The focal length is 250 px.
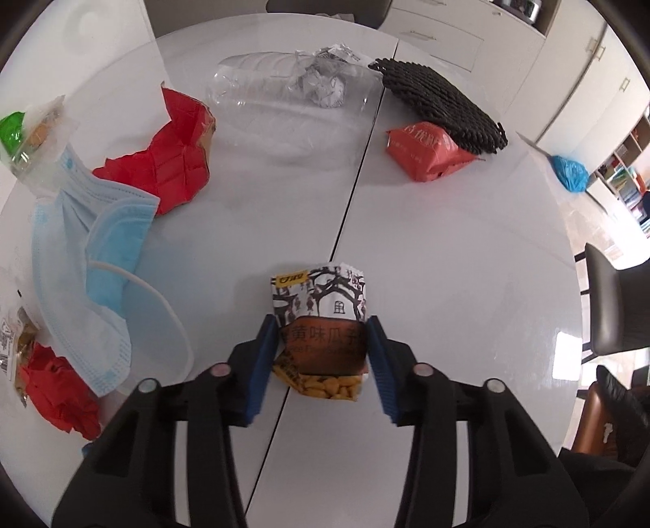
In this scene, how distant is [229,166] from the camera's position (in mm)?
161

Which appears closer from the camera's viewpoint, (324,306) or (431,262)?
(324,306)

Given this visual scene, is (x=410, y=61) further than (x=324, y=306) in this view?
Yes

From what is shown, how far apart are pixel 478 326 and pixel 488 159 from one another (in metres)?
0.154

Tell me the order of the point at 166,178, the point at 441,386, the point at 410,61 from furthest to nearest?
the point at 410,61, the point at 166,178, the point at 441,386

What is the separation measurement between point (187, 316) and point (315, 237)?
0.085m

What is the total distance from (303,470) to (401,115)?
269 millimetres

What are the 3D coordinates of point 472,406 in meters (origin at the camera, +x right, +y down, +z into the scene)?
(0.051, 0.047, 0.062)

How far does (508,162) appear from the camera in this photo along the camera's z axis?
0.582 ft

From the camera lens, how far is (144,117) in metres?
0.193

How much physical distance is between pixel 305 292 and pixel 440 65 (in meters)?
0.384

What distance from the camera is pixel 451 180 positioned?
0.162m

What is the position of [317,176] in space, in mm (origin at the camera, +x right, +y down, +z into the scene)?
(-1, -58, 158)

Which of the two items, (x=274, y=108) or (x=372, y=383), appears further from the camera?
(x=274, y=108)

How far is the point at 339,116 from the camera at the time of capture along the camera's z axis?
0.598 ft

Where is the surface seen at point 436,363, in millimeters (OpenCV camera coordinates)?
(63, 53, 119)

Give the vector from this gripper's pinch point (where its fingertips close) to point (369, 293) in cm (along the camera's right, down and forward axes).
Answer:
(2.7, -2.0, 0.1)

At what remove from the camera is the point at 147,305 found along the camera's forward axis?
0.125 metres

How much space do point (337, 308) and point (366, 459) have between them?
84 mm

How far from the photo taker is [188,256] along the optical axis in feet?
0.448

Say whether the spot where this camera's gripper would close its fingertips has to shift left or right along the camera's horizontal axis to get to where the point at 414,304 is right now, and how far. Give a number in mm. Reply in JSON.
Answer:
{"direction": "right", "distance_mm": 52}

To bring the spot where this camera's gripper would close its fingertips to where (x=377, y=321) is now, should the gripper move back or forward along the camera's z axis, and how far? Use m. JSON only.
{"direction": "back", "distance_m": 0.020}

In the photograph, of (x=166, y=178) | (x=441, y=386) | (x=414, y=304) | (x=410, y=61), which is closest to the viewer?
(x=441, y=386)

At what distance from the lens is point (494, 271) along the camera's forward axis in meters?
0.138

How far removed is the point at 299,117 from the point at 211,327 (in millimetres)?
172

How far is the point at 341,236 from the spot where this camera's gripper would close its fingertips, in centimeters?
5.5

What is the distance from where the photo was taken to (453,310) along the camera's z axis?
129mm
